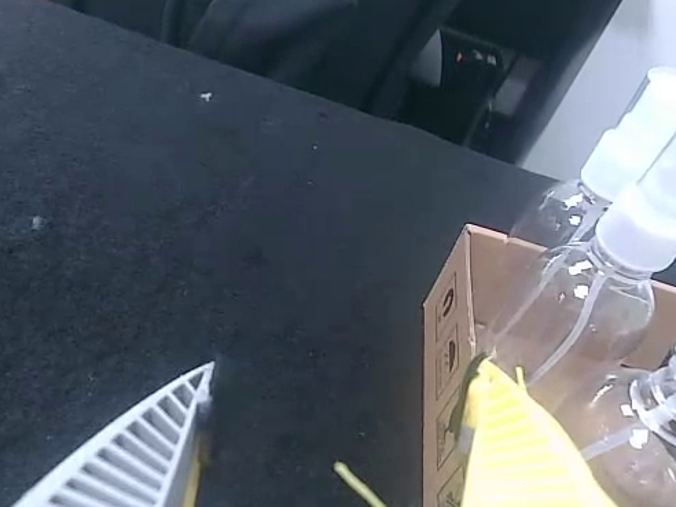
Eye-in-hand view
Q1. How far away does the surface at (596, 80) sit from the point where this was shot? Measure in mm.
A1. Looks like 1782 mm.

Q2. Please compute the straight-line distance between the surface at (596, 80) and the surface at (456, 349). Measure in mm.
A2. I get 1745 mm.

Q3. So how far away from us is the surface at (62, 252) in this picture? Measure in mm.
A3. The camera is 277 mm from the surface at (62, 252).

Q4. What distance separates the surface at (92, 166) from the camera? Measure in mm.
A4. Looks like 327 mm.

